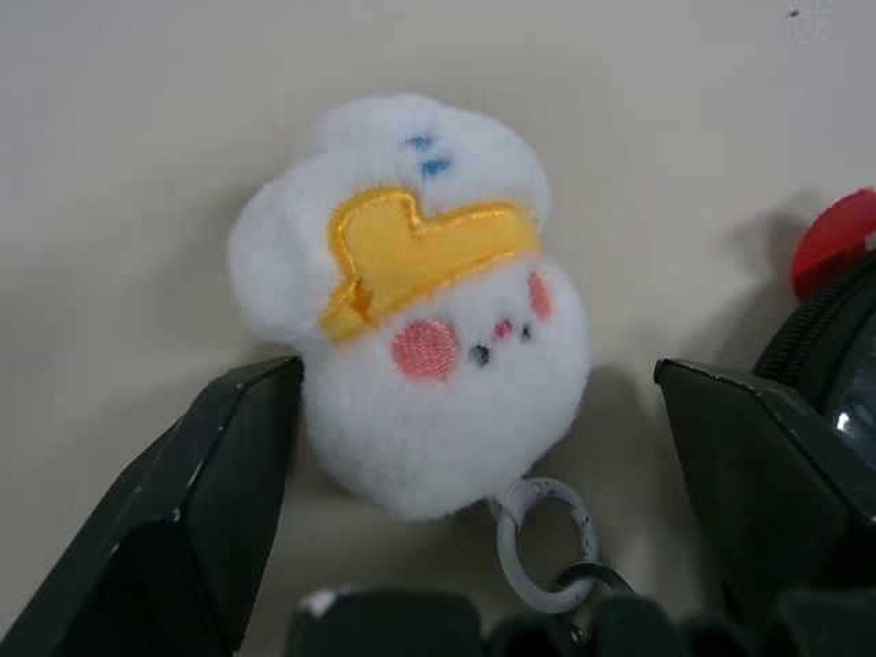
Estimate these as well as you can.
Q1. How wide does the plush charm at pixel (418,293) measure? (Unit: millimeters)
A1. Roughly 45 millimeters.

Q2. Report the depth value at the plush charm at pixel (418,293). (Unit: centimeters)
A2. Roughly 8.5 centimeters from the viewpoint.

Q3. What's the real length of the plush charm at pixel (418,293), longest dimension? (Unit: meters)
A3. Estimated 0.075 meters.

